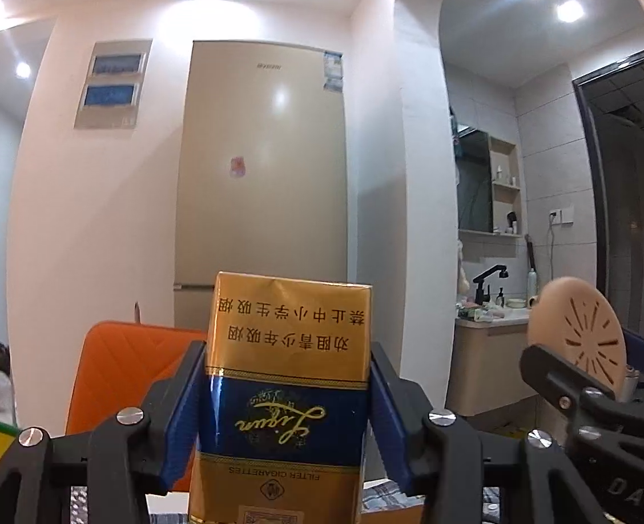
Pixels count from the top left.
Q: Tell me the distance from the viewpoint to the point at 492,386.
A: 1.343 m
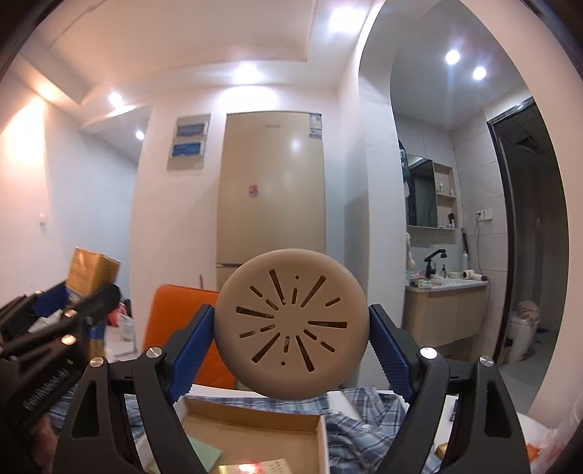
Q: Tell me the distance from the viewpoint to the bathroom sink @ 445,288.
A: 1.122 m
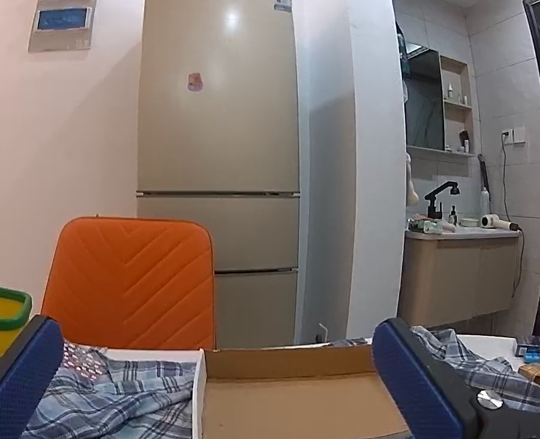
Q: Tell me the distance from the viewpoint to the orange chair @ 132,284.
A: 0.679 m
